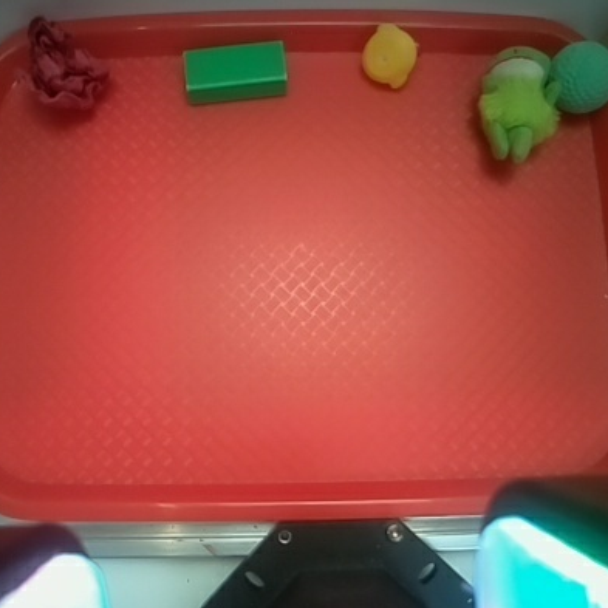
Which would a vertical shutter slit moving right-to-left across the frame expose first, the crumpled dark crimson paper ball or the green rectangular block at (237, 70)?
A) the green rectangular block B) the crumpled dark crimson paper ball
A
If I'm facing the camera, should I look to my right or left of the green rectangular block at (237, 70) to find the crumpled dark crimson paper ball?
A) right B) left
A
